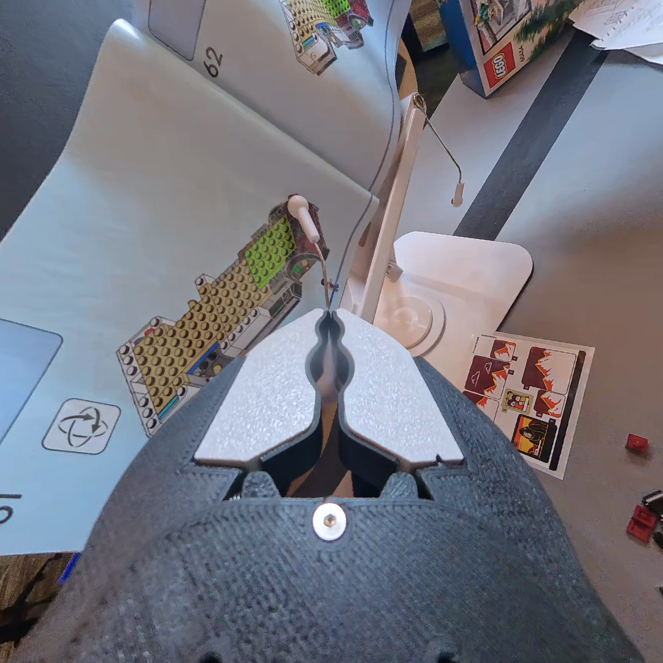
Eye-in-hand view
At what distance from the camera does the white book stand at (466, 279) appear?
[1] 0.285 m
[2] 0.068 m
[3] 0.139 m
[4] 0.033 m
Answer: [1] 0.285 m
At what distance from the camera does the sticker sheet at (527, 398) appear?
[1] 0.368 m
[2] 0.220 m
Answer: [2] 0.220 m
At what distance from the camera does pixel (19, 342) appear?
[1] 0.087 m
[2] 0.045 m
Answer: [1] 0.087 m
